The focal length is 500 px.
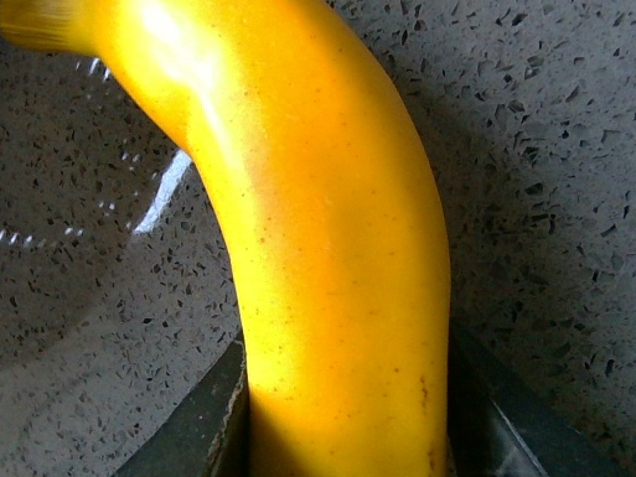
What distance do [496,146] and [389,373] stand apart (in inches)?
2.06

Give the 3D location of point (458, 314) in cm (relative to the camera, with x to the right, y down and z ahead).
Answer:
(2.9, 1.5, 10.2)

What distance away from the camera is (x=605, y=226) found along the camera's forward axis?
9.1 cm

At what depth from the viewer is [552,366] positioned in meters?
0.096

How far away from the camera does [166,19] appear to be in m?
0.075

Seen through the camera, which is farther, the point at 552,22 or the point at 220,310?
the point at 220,310

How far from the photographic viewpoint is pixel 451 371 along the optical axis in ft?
0.293

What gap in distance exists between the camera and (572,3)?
8.9cm

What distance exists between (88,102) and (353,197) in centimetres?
10.0

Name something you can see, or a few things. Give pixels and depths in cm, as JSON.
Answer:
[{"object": "banana", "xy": [325, 266], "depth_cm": 6.9}]

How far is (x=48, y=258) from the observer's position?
14.4 cm

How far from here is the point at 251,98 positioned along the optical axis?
7.0 cm

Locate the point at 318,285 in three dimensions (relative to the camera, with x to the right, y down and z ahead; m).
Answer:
(0.000, 0.007, 0.069)

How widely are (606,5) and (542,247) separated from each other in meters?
0.045

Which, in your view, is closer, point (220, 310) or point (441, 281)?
point (441, 281)

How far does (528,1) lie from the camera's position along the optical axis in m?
0.092

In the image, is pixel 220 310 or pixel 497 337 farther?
pixel 220 310

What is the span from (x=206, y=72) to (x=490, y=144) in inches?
2.23
